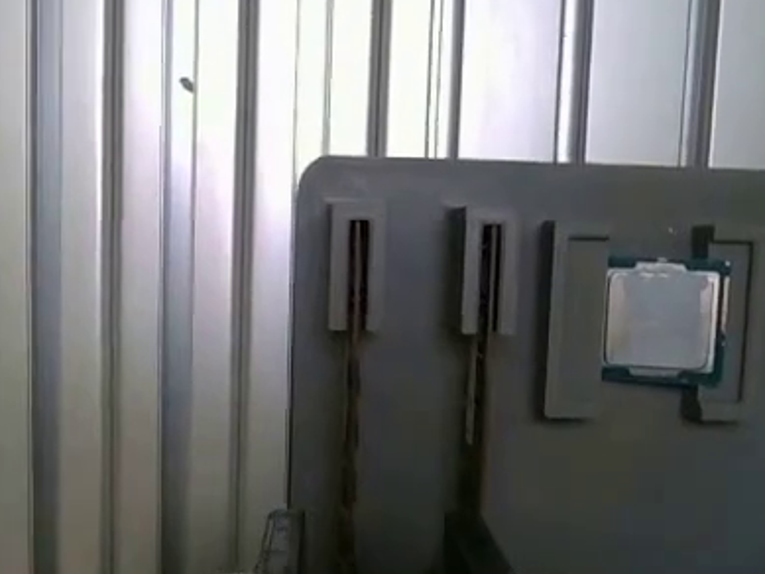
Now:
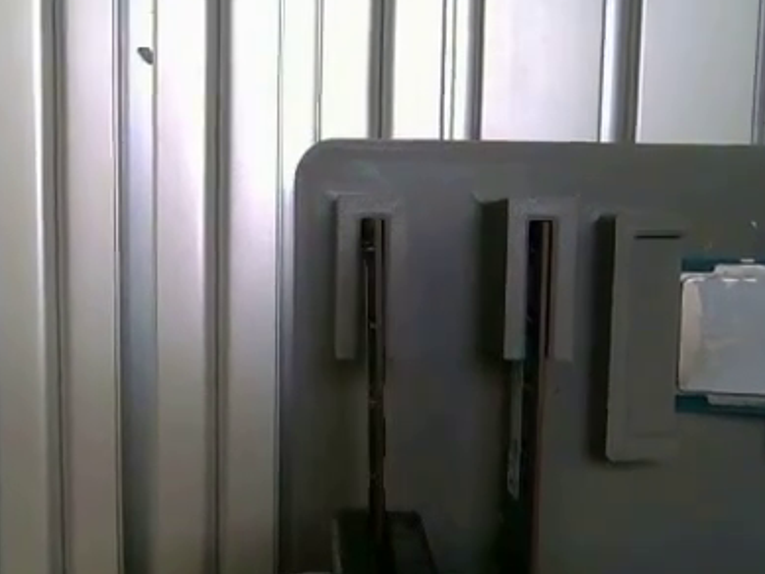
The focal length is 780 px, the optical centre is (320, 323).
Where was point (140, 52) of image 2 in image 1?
[182, 81]
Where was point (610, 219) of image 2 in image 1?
[550, 224]
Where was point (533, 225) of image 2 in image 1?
[486, 227]
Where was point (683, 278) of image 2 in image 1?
[610, 272]
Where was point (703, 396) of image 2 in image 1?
[625, 368]
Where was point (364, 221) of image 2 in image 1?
[353, 222]
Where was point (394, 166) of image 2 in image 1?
[378, 178]
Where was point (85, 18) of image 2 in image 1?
[139, 55]
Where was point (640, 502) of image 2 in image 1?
[574, 451]
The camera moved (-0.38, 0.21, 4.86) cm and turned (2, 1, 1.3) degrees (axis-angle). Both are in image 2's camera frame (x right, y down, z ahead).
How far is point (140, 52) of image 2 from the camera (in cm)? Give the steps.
In image 1: (182, 81)
Lens distortion: small
Without the rotation = (182, 81) rotated by (-2, -1, -1.3) degrees = (164, 113)
Parallax in y = 113 - 52 = 61 px
Pixels from centre = 113 - 323 = -210 px
Depth = (focal length * move down - pixels from centre * move ahead) / parallax = (780 * 0.21 - (-210) * 4.86) / 61 = (163.8 - (-1020.6)) / 61 = 1184.4 / 61 = 19.4 cm
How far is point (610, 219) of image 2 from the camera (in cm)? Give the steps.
In image 1: (550, 224)
Lens distortion: small
Without the rotation = (550, 224) rotated by (-2, -1, -1.3) degrees = (532, 247)
Parallax in x = 532 - 610 = -78 px
Pixels from centre = 532 - 320 = 212 px
Depth = (focal length * move right - pixels from centre * move ahead) / parallax = (780 * (-0.38) - 212 * 4.86) / (-78) = (-296.4 - 1030.32) / (-78) = -1326.72 / (-78) = 17.0 cm
